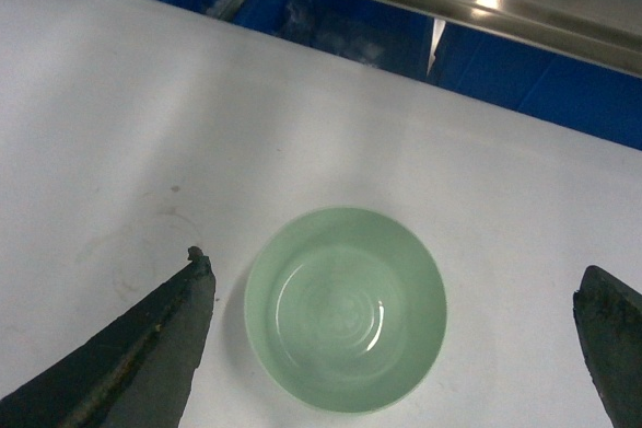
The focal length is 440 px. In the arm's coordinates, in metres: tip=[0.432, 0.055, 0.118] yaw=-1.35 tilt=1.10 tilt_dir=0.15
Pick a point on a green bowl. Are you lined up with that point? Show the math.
Green bowl: at (346, 309)
Spot straight below the gripper: (324, 381)
Offset right in the image: about 0.012 m
Offset up in the image: about 0.045 m
Image right, in the arm's axes = (cos(yaw), sin(yaw)) = (cos(-1.35), sin(-1.35)) = (0.219, -0.976)
Image up, in the arm's axes = (-sin(yaw), cos(yaw)) = (0.976, 0.219)
Move = offset right * image right + offset up * image up = 0.012 * (0.219, -0.976) + 0.045 * (0.976, 0.219) = (0.047, -0.002) m
New position = tip + move = (0.432, 0.055) + (0.047, -0.002) = (0.479, 0.053) m
Distance to move = sqrt(0.047^2 + (-0.002)^2) = 0.047 m
Lined up (within 0.02 m)? 0.047 >= 0.02, so no
